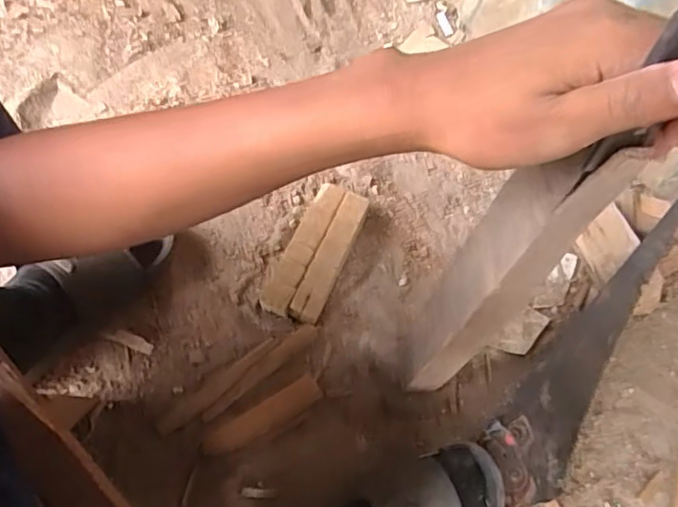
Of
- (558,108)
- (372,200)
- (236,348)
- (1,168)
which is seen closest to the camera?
(558,108)

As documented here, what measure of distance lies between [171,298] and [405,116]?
18.14 inches

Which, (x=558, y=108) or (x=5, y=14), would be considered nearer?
(x=558, y=108)

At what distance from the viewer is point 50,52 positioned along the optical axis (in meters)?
0.749

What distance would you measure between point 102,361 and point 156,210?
380 mm

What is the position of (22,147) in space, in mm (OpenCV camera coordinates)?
(-161, -54, 298)

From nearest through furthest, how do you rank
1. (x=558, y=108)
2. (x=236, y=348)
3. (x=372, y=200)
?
(x=558, y=108) → (x=236, y=348) → (x=372, y=200)

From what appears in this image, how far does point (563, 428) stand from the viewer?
0.676 m

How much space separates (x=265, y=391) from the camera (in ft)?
2.066

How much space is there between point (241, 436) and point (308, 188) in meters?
0.296

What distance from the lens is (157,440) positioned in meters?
0.597

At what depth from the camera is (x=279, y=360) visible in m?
0.644

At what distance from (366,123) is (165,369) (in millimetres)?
446

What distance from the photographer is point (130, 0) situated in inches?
31.53

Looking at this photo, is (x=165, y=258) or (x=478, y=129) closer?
(x=478, y=129)

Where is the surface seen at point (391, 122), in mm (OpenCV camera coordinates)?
(22, -56, 260)

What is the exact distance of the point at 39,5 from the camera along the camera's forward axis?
78.9 cm

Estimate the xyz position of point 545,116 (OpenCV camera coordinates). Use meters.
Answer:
(0.078, -0.052, 0.232)

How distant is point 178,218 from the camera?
0.312 m

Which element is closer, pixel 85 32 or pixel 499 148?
pixel 499 148

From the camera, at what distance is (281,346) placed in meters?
0.651

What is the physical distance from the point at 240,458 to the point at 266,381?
82 millimetres

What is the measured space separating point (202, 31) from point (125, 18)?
10.0cm
